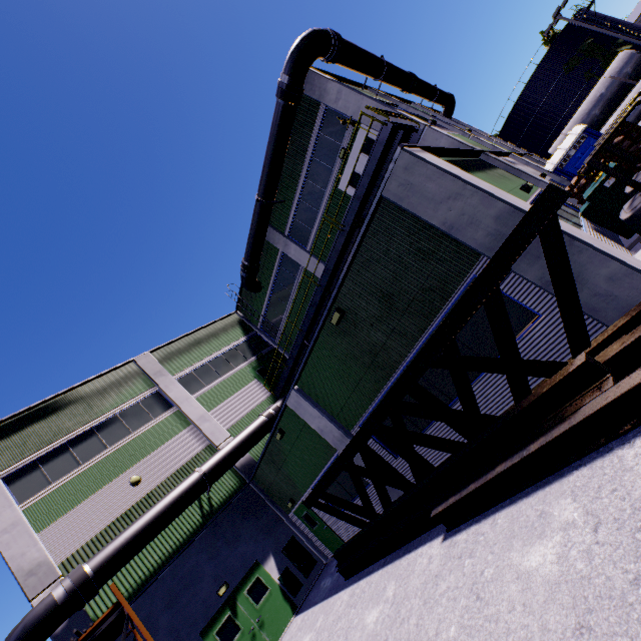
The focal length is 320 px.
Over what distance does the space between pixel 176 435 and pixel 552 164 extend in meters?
20.6

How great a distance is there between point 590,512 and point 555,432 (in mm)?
1090

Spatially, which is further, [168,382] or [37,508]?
[168,382]

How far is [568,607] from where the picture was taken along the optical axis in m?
3.04

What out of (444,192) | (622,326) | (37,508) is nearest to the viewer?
(622,326)

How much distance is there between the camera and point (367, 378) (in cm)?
934

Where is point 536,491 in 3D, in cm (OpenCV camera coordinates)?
(314, 249, 467)

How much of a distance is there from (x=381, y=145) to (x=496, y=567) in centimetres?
1167

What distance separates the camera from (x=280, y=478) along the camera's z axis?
1459cm

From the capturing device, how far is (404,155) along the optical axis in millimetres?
6316

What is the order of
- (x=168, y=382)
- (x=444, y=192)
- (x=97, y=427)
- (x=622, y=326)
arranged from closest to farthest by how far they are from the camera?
(x=622, y=326), (x=444, y=192), (x=97, y=427), (x=168, y=382)

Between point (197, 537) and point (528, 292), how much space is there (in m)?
15.8

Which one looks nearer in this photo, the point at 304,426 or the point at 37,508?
the point at 304,426

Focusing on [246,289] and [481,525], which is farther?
[246,289]

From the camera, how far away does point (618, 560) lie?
292cm

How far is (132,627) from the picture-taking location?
9.76 m

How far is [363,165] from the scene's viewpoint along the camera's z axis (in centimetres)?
1509

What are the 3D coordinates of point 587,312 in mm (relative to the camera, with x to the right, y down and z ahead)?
(4655, -131, 5590)

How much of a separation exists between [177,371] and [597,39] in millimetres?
58839

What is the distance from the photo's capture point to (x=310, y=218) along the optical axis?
18.1 metres

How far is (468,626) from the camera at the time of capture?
4.03 m

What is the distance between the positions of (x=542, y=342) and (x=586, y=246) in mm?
1970

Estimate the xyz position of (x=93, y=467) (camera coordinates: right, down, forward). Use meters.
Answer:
(-10.35, 6.69, 14.62)
